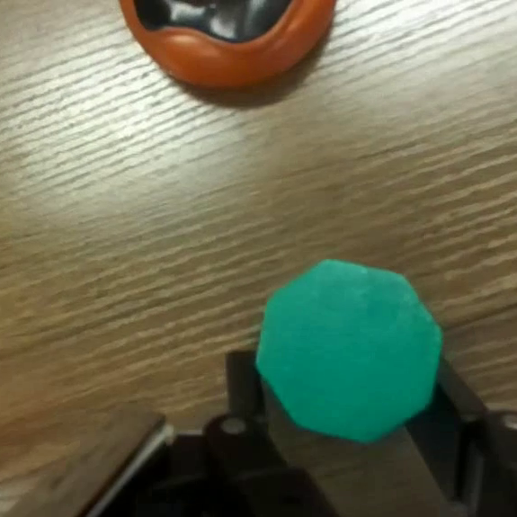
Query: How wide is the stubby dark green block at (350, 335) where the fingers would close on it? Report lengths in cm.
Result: Looks like 4 cm.
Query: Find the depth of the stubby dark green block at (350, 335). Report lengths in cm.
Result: Its depth is about 15 cm.
